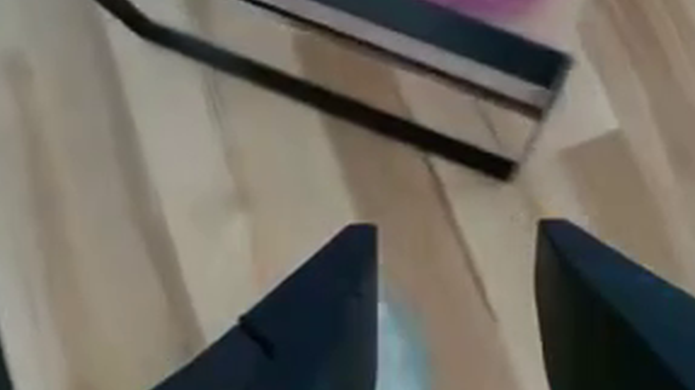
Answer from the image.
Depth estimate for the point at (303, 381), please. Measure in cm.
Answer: About 6.5 cm from the camera.
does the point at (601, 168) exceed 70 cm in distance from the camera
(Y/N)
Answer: N.
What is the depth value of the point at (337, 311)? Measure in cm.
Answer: Roughly 7.8 cm from the viewpoint.
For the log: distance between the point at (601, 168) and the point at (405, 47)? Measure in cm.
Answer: Roughly 18.7 cm.
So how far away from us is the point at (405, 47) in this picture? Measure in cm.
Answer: About 21.1 cm from the camera.
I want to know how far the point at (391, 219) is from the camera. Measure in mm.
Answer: Roughly 376 mm from the viewpoint.
